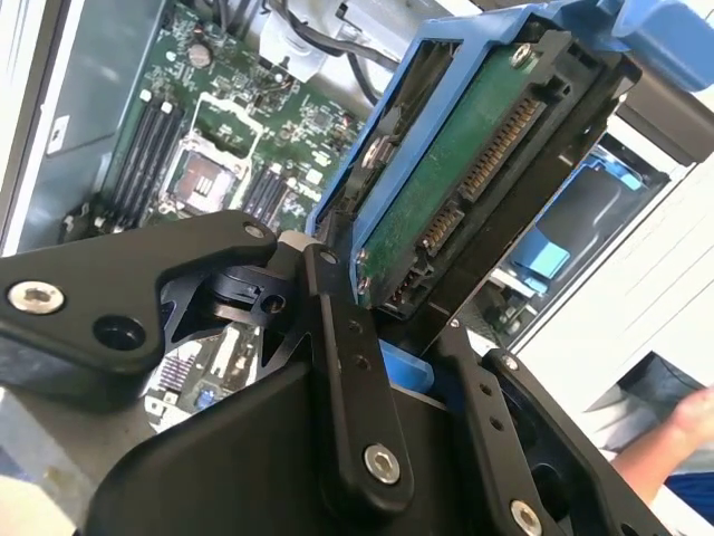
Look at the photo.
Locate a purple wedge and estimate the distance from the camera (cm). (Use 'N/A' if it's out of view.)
N/A
distance from camera to the point at <682, 284>?
56.0 centimetres.
Would you say the point at <121, 300> sits under 10 centimetres away from the camera? Reply YES or NO.
YES.
What is the true 3D distance from the point at <282, 153> to the disk at pixel <463, 190>? (Use 'N/A' if it's out of view.)
38.3 centimetres.
